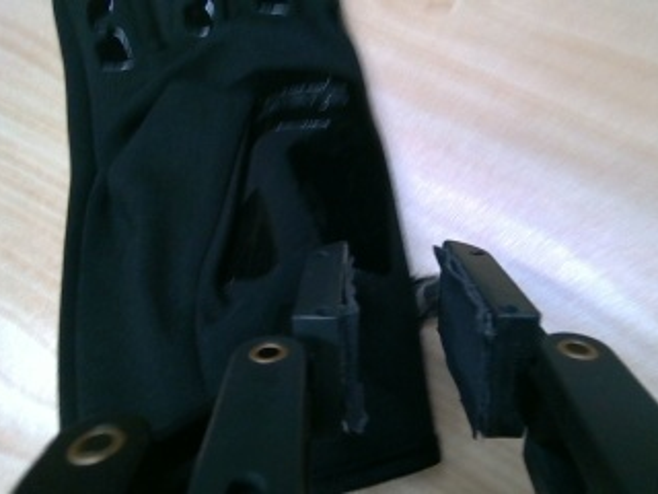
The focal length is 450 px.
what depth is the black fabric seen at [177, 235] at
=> 0.123 m
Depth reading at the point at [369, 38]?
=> 0.157 m
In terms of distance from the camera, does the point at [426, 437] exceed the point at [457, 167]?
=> No
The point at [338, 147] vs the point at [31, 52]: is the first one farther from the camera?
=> No
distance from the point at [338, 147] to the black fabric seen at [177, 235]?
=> 0.051 m
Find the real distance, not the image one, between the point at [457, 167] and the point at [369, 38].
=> 0.059 m
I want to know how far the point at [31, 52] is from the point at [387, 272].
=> 0.167 m
